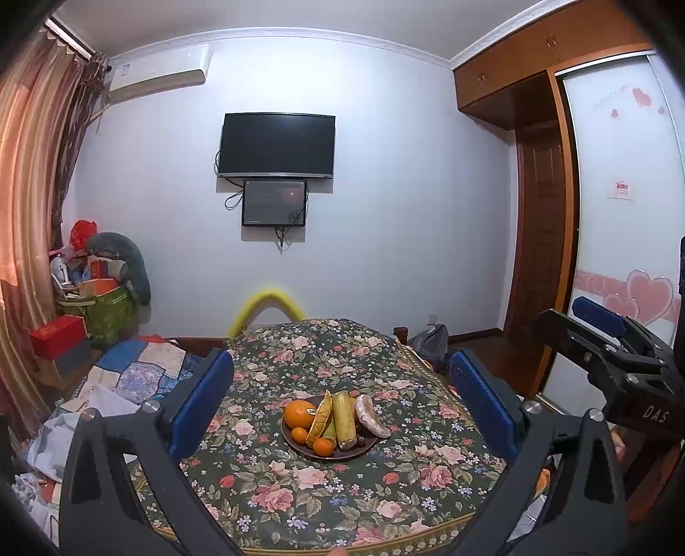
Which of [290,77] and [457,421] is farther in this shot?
[290,77]

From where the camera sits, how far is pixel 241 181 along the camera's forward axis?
151.7cm

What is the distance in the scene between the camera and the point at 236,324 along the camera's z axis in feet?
5.397

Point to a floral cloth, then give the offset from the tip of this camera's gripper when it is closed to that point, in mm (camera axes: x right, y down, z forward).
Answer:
(274,483), offset (-109, 294, 178)

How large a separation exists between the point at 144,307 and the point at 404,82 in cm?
258.8

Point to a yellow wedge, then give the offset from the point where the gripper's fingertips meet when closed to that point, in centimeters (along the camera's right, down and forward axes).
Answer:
(319, 420), offset (-4.1, 22.0, 28.2)

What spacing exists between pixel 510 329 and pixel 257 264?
7.461 feet

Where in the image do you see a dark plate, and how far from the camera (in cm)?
[347, 453], 39.2 cm

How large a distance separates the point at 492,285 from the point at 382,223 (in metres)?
1.275

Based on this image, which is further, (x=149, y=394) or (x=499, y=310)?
(x=499, y=310)

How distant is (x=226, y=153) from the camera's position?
138.7 cm

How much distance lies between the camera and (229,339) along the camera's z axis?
40.54 inches

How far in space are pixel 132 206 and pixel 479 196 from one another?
2.699 meters

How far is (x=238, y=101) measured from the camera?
1388mm

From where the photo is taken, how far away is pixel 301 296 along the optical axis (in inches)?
69.22

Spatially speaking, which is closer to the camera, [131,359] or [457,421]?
[457,421]

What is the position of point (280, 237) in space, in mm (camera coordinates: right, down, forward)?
(-402, -247, 1648)

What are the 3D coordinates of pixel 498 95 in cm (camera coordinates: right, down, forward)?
(111.6, -129.8, 131.0)

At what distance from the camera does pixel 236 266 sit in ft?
5.290

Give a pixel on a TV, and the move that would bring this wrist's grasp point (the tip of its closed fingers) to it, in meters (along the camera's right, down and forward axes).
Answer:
(276, 145), offset (-0.414, -0.840, 1.324)

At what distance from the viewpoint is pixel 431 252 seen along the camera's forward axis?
1942 millimetres
